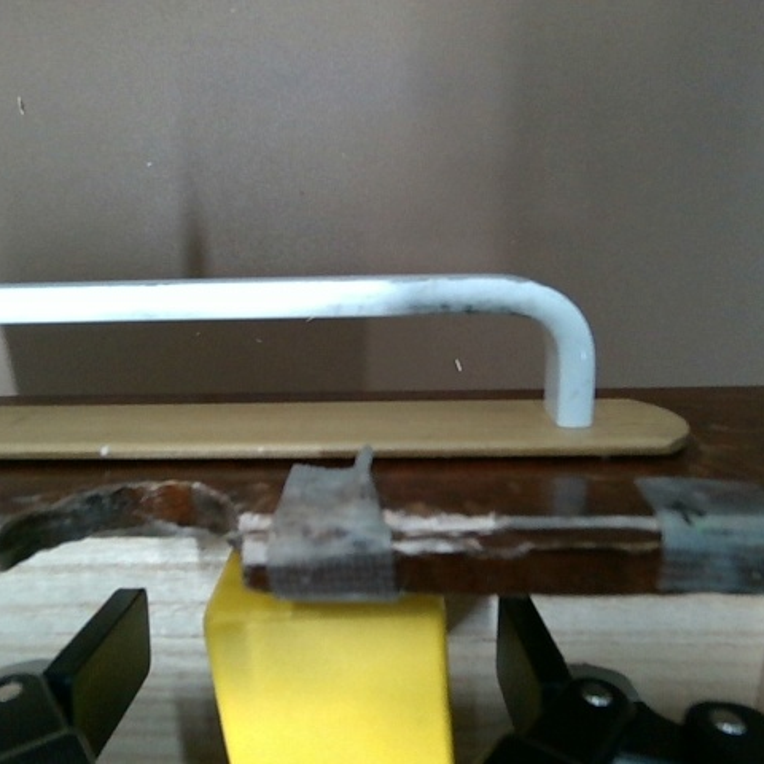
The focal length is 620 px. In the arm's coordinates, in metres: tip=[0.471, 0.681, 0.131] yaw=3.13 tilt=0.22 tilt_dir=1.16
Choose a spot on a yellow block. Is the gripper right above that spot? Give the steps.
Yellow block: at (330, 686)
Going straight down, the gripper lands at: (329, 608)
Gap right in the picture ≈ 0.005 m
Gap up in the picture ≈ 0.004 m
Picture right, in the arm's axes = (cos(yaw), sin(yaw)) = (cos(3.13), sin(3.13)) = (-1.000, 0.012)
Picture up, in the arm's axes = (-sin(yaw), cos(yaw)) = (-0.012, -1.000)
Move = gap right × picture right + gap up × picture up = 0.005 × (-1.000, 0.012) + 0.004 × (-0.012, -1.000) = (-0.005, -0.004) m
New position = tip + move = (0.471, 0.681) + (-0.005, -0.004) = (0.466, 0.677) m
Length of the move = √((-0.005)² + (-0.004)²) = 0.006 m
Lined up (within 0.02 m)? 0.006 < 0.02, so yes
